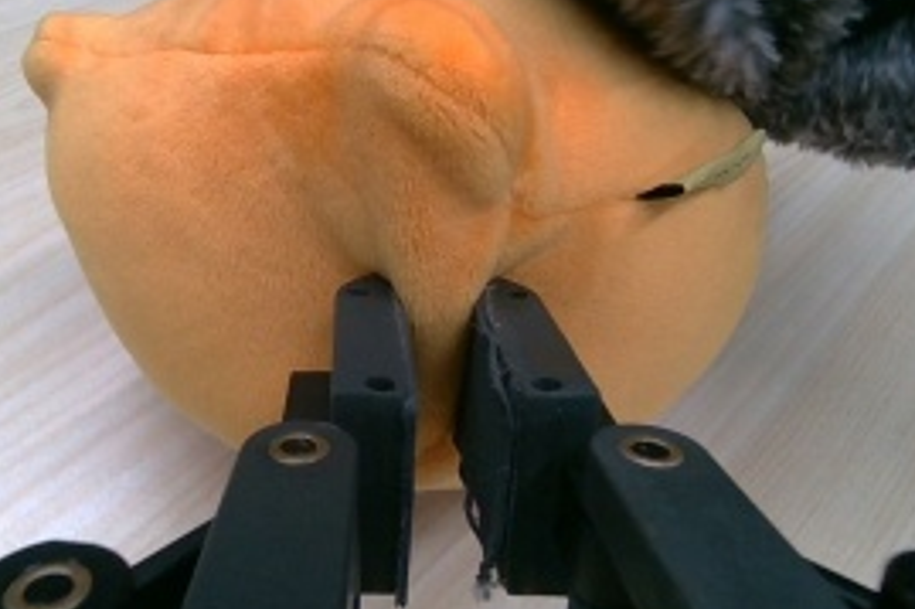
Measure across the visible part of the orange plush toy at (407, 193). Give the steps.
Real size ≈ 10.8 cm
Edge pixels: (101, 299), (702, 92)
Size in pixels = sqrt((702 - 101)^2 + (299 - 92)^2) = 636 px
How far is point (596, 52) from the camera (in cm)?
12.1
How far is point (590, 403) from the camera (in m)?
0.08
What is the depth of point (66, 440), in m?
0.18
